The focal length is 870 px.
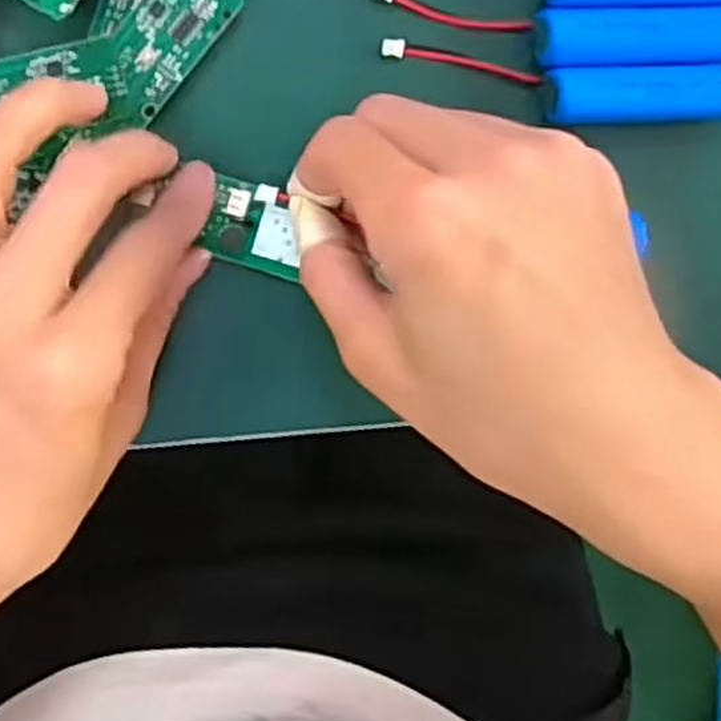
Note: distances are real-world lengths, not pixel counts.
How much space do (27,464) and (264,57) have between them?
0.482 ft

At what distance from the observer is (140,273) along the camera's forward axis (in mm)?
242

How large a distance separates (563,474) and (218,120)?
15.1 centimetres

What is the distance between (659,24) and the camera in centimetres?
27.9

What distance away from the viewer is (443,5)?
0.282 meters

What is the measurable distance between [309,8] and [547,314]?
0.135 meters

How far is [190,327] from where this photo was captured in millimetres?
288

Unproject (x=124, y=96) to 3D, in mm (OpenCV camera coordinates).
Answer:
(-76, -84, 262)

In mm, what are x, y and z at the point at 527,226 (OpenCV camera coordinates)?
(40, -33, 214)

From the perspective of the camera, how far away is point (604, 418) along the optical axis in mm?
221

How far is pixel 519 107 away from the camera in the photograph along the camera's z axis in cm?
29.4

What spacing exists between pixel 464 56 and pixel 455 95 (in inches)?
0.53

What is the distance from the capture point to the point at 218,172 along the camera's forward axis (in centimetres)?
27.9

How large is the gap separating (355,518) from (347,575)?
27mm

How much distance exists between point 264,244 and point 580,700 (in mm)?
282

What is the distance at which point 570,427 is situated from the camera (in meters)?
0.222

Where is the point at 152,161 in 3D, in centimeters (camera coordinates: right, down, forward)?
(-6.3, -6.0, 25.2)

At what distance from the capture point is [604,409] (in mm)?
221
